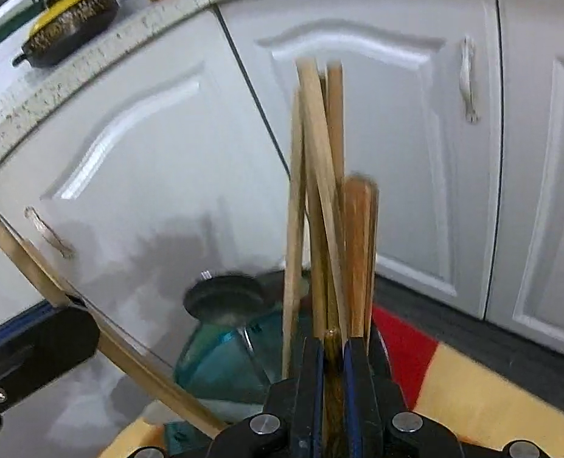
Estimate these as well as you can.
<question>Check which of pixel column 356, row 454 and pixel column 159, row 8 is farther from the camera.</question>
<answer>pixel column 159, row 8</answer>
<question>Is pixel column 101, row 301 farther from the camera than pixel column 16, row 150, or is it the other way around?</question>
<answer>pixel column 101, row 301</answer>
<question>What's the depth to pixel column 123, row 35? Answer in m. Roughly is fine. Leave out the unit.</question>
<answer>0.45</answer>
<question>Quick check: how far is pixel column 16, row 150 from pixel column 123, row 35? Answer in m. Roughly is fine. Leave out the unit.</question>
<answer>0.21</answer>
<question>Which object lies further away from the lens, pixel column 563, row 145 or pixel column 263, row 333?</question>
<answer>pixel column 563, row 145</answer>
